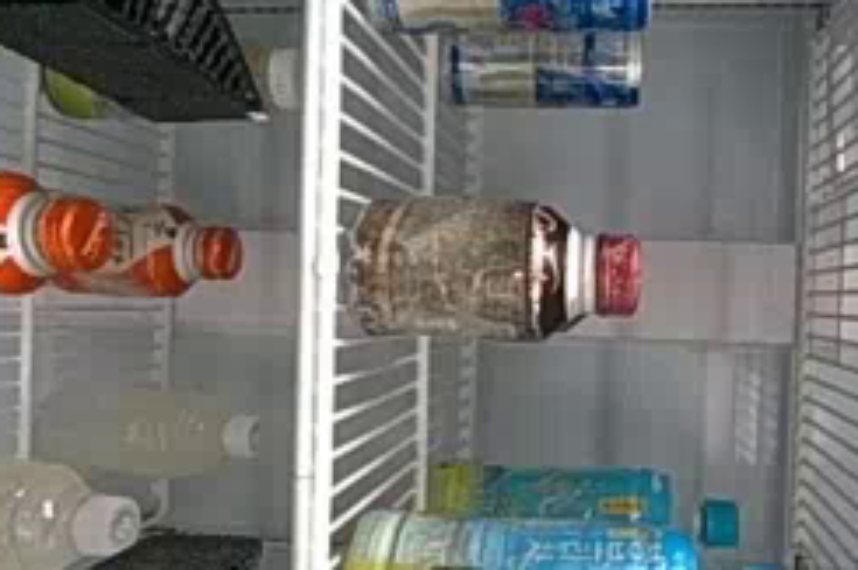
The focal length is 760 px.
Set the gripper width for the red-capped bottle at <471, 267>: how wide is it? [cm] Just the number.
6.1
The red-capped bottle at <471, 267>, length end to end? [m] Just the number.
0.127
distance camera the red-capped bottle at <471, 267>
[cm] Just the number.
32.8
